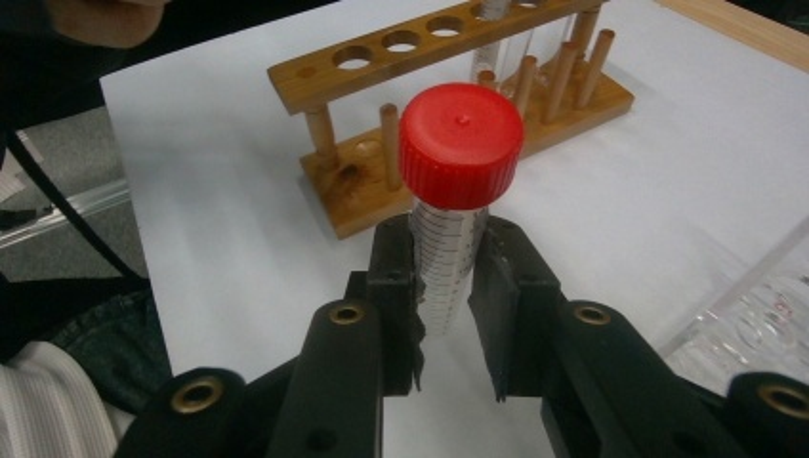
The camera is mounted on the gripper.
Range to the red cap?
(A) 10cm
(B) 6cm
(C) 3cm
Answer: B
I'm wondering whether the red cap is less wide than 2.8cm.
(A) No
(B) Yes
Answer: B
